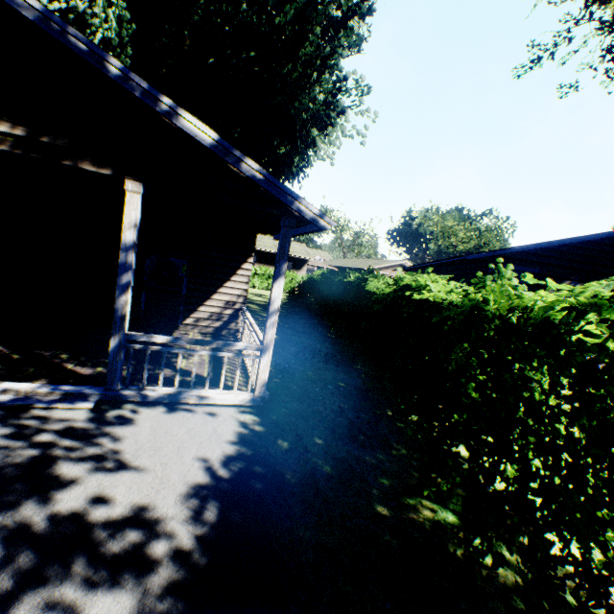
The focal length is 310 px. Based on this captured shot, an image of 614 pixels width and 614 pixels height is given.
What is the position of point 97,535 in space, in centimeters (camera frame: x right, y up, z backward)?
(-194, -211, -283)

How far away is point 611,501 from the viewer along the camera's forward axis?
178cm

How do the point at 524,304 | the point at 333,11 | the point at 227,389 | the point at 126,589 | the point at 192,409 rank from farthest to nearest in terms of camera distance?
the point at 333,11, the point at 227,389, the point at 192,409, the point at 524,304, the point at 126,589

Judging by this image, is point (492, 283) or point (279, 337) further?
point (279, 337)

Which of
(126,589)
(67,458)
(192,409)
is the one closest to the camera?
(126,589)

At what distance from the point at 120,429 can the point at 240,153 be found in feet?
14.4

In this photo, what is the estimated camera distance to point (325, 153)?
24.4 meters

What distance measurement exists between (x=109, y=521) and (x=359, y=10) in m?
15.2

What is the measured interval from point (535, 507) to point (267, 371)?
174 inches

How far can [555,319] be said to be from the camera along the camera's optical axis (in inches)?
109

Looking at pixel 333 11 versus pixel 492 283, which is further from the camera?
pixel 333 11

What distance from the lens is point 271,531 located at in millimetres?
3209

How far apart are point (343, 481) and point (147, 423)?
3.07 metres

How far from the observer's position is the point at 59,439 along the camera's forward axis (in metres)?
4.01

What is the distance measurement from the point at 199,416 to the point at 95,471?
5.66 ft

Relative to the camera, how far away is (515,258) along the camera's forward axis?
41.4ft

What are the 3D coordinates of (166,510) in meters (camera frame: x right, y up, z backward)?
(-1.48, -2.15, -3.23)

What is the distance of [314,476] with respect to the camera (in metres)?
4.21

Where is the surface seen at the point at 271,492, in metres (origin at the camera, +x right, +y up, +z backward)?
(-0.43, -2.28, -3.76)

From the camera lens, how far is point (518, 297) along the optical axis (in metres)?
2.87

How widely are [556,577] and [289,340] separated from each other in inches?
396

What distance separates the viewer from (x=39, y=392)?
4734 mm

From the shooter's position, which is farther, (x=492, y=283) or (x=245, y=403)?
(x=245, y=403)
